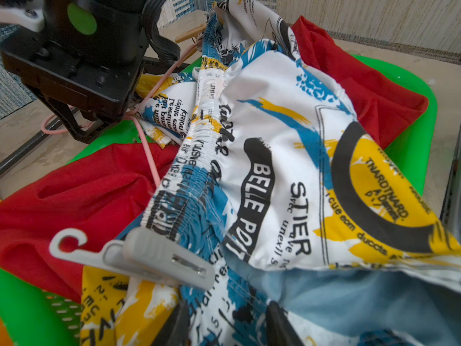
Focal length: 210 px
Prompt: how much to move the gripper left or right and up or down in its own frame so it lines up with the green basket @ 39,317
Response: Shift 4.6 in to the left and 1.6 in down.

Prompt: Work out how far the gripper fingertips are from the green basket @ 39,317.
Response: The green basket @ 39,317 is 4.9 in away.

